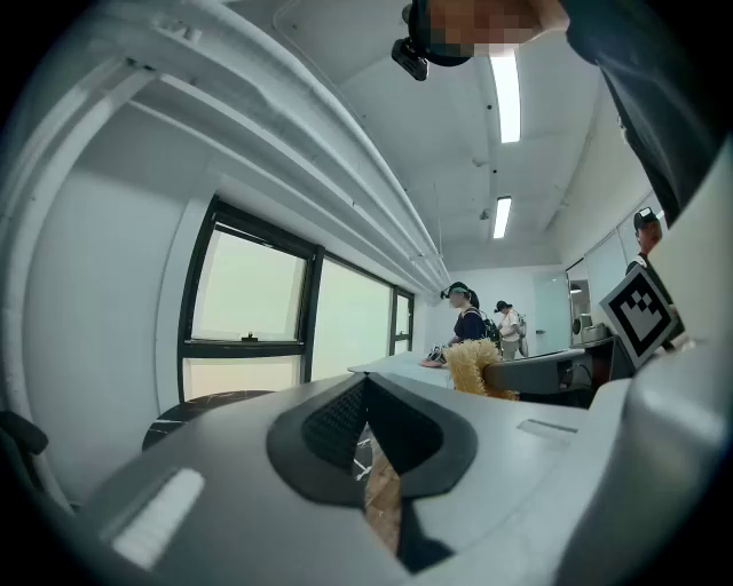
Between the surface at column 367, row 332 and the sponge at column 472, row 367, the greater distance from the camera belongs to the surface at column 367, row 332.
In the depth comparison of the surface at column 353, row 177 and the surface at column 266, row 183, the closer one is the surface at column 266, row 183.
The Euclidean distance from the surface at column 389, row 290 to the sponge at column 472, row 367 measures 275.9cm.
